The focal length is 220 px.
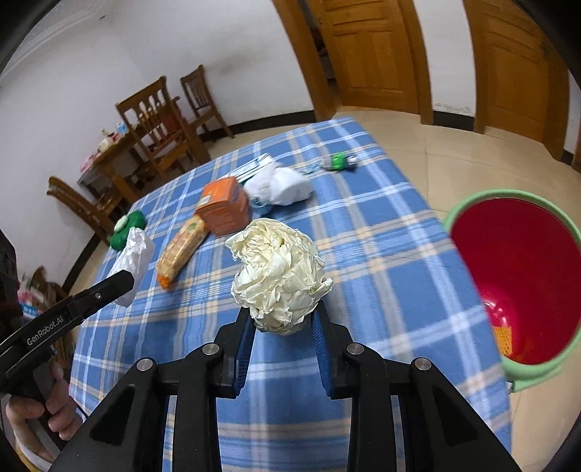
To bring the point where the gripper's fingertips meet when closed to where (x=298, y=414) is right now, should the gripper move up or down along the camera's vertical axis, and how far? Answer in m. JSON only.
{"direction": "down", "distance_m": 0.075}

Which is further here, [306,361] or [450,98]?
[450,98]

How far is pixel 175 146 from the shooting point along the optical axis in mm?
1335

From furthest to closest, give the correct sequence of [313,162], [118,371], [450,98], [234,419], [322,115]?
[322,115]
[450,98]
[313,162]
[118,371]
[234,419]

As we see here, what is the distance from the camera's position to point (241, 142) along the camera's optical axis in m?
2.01

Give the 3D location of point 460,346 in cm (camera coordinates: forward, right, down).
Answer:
(10.6, 11.8, 6.6)

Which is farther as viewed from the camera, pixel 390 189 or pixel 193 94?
pixel 193 94

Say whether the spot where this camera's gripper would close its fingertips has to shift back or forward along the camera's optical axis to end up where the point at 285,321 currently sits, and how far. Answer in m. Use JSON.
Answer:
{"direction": "back", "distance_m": 0.024}

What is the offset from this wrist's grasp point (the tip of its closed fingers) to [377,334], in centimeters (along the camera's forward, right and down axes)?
(0.8, 6.2, 2.3)

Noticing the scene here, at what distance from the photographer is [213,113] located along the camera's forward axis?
188.5 cm

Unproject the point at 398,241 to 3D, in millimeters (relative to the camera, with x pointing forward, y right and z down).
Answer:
(176, 97, -6)

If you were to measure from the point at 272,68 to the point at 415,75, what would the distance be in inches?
45.55

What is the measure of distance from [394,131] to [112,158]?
191.3 centimetres

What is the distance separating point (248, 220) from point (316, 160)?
13.4 cm

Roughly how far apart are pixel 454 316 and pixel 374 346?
6.4 centimetres

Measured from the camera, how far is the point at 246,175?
0.30 meters

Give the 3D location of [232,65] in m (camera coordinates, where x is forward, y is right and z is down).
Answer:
(1.496, -0.477, -1.659)

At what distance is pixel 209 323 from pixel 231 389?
140 millimetres

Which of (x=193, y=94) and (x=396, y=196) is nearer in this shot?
(x=396, y=196)

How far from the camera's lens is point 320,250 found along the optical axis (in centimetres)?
20.1

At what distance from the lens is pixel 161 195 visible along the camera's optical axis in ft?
1.42

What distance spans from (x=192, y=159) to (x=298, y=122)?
1189 millimetres

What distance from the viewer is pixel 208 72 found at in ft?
5.28

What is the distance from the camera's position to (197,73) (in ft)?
5.18

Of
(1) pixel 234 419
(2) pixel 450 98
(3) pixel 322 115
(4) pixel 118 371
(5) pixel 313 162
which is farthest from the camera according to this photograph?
(3) pixel 322 115

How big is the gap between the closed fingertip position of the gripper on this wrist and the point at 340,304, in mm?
52

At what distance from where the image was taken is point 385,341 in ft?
0.43
